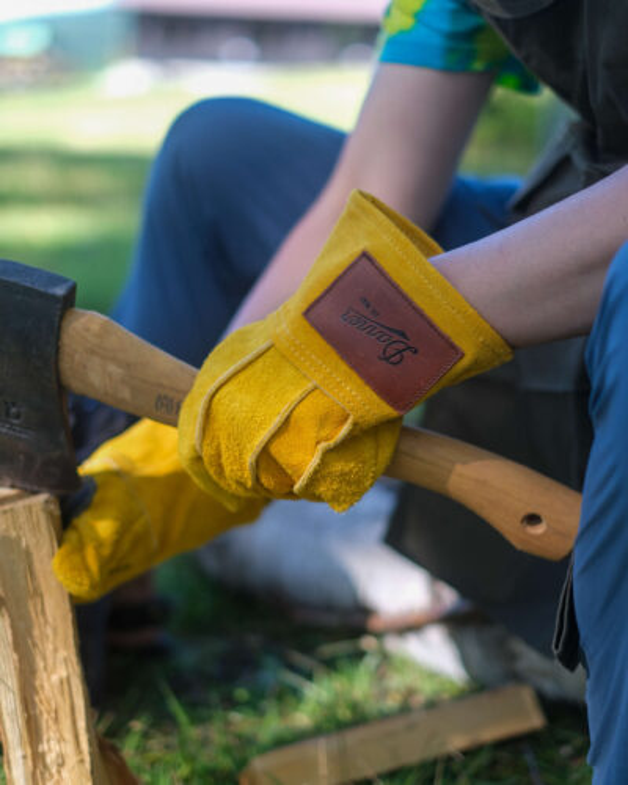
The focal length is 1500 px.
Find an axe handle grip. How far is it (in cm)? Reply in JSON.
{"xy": [413, 460], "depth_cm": 102.2}
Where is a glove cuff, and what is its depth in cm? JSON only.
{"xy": [383, 317], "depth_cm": 95.9}
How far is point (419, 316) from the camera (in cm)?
95.6
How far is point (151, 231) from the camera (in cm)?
132.3
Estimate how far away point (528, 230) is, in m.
0.954
